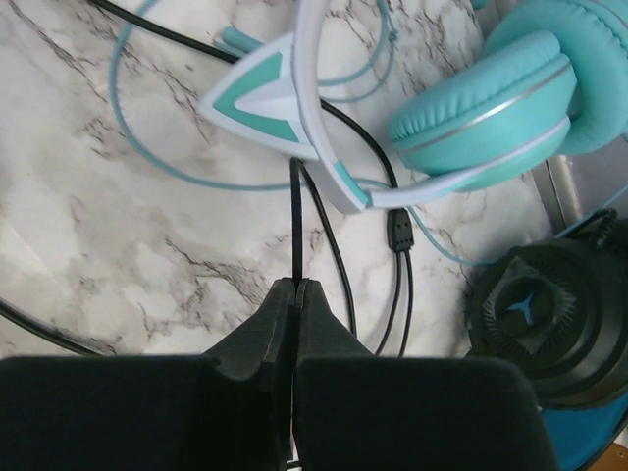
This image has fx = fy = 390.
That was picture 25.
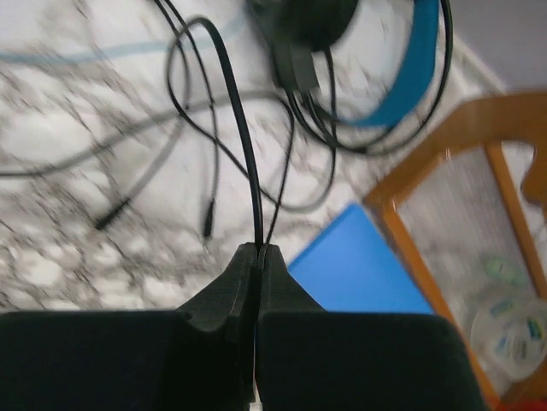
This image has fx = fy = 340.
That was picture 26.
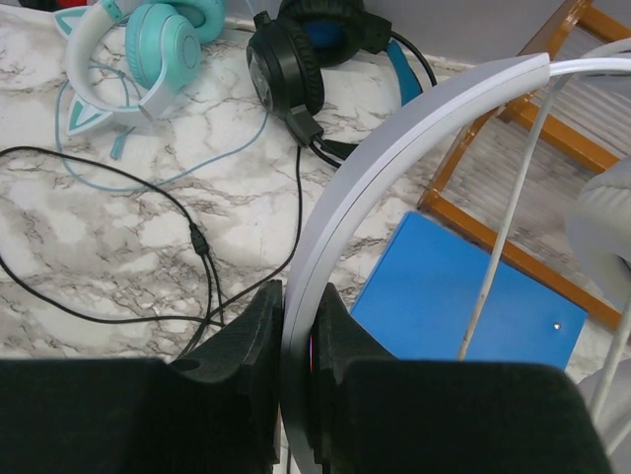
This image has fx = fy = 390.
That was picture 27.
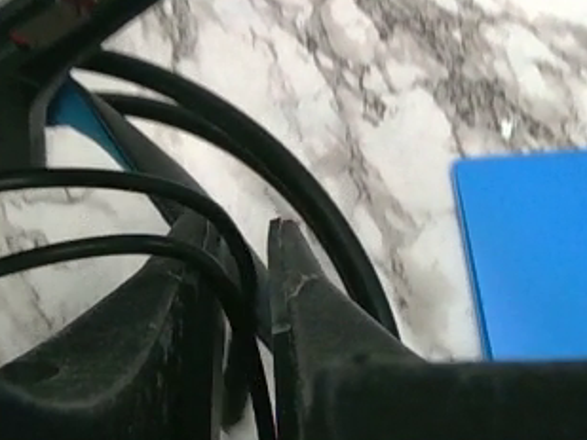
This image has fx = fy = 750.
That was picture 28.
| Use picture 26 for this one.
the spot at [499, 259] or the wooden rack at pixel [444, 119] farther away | the spot at [499, 259] |
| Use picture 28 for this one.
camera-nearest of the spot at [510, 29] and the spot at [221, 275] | the spot at [221, 275] |
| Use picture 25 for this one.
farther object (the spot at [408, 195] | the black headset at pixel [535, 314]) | the black headset at pixel [535, 314] |
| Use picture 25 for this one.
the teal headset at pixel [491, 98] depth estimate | 6.3 inches |
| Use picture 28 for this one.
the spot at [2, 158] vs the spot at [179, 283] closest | the spot at [179, 283] |
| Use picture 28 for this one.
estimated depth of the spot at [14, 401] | 1.6 inches |
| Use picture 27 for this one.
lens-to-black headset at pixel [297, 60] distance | 14.8 inches |
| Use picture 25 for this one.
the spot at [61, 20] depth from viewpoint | 6.2 inches |
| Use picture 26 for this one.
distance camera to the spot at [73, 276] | 10.2 inches |
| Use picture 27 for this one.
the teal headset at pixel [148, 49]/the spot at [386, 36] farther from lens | the spot at [386, 36] |
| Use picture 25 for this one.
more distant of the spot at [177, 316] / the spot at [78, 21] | the spot at [177, 316] |
